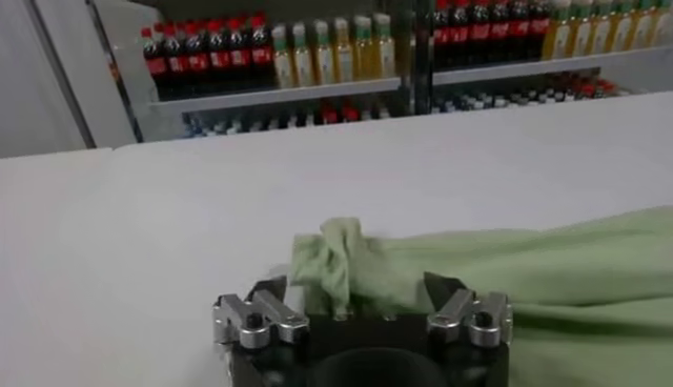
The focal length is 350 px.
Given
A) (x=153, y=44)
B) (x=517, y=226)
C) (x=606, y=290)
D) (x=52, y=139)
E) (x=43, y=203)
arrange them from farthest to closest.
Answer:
(x=52, y=139) > (x=153, y=44) > (x=43, y=203) > (x=517, y=226) > (x=606, y=290)

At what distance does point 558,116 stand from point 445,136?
184 millimetres

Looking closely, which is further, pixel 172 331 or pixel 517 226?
pixel 517 226

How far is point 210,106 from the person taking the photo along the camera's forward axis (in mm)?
1192

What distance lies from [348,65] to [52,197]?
3.156 feet

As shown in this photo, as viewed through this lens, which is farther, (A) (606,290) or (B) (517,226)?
(B) (517,226)

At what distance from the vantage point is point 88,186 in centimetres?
45.1

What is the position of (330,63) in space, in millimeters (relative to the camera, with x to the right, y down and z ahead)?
(-26, -449, 1181)

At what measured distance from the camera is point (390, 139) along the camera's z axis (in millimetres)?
491

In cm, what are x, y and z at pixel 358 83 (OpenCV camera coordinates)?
(6.8, -38.1, 118.3)

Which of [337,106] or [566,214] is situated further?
[337,106]

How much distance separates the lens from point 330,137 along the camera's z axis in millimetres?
520

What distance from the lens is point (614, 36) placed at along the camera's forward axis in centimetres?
120.7

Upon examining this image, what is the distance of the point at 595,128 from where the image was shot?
459 millimetres

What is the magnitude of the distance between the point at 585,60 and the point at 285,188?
1.312 m

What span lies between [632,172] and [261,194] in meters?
0.401

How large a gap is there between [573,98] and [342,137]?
1213 mm

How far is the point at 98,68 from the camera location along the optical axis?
168.4cm

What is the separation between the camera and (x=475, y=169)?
396 mm

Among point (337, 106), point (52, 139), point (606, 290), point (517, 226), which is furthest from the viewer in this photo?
point (52, 139)

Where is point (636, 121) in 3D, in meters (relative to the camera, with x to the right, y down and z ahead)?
(0.409, -0.101, 0.468)

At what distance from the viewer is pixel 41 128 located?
181.0 cm

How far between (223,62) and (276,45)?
185 mm
